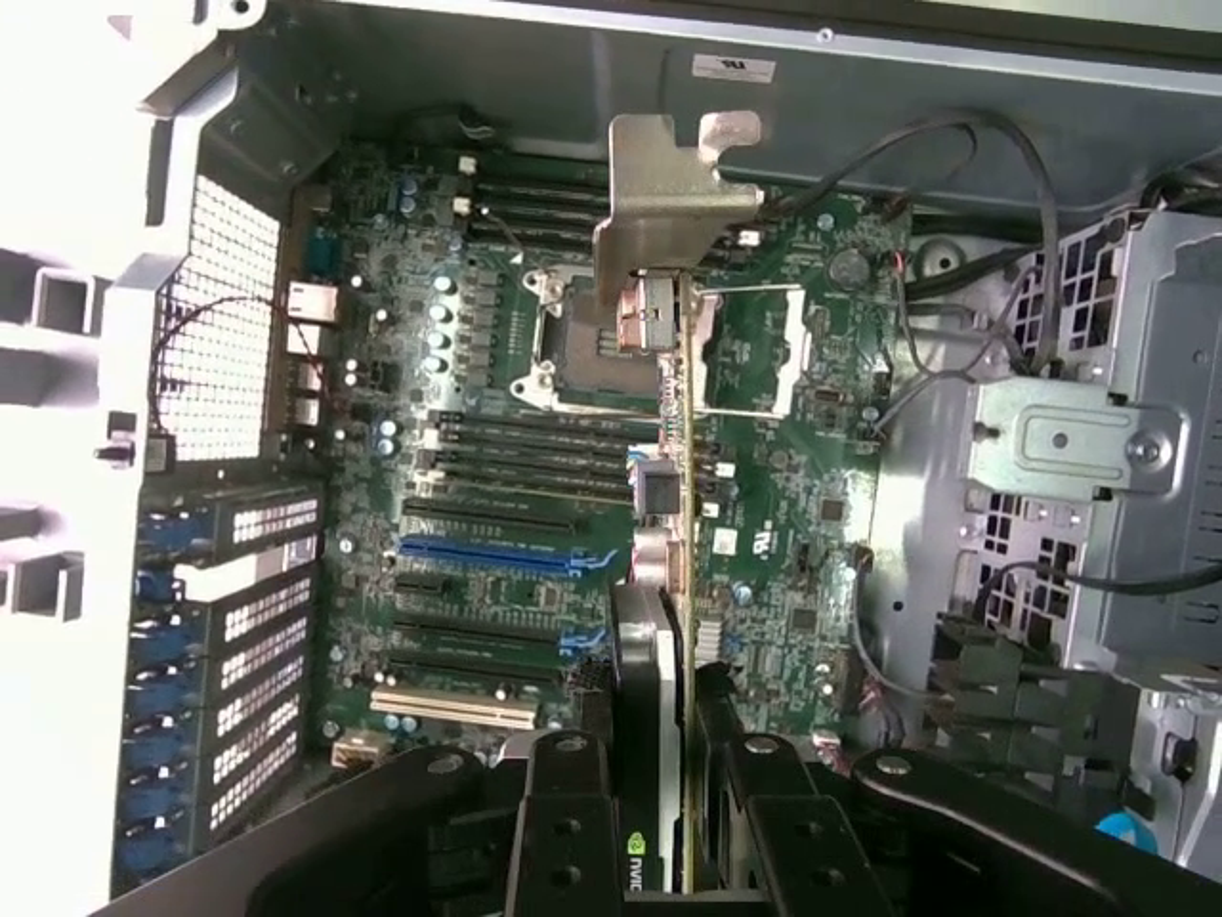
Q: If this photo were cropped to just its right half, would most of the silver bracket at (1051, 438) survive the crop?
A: yes
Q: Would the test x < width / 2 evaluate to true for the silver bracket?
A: no
